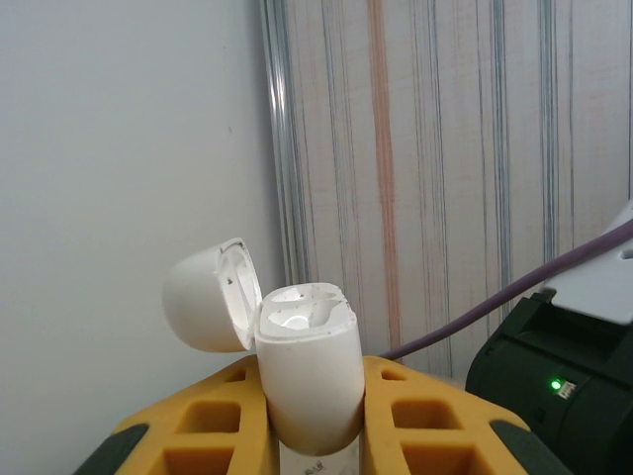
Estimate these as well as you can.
Q: Where along the depth axis is the white case at (307, 356), counting from the camera?
A: ~6.9 centimeters.
Q: What's the camera depth reading for the point at (91, 271)?
A: ~63.1 centimeters.
Q: Would the point at (210, 73) be more than 170 centimeters from the camera in this shot? (Y/N)
A: N.
Q: Straight-line distance, the point at (359, 276) to the white case at (307, 356)?
A: ~82.7 centimeters.
Q: Between the point at (91, 271) and the point at (289, 386), what's the distance?
A: ~66.7 centimeters.
Q: Which one is farther, camera-wise: the point at (160, 65) or the point at (289, 386)?
A: The point at (160, 65).
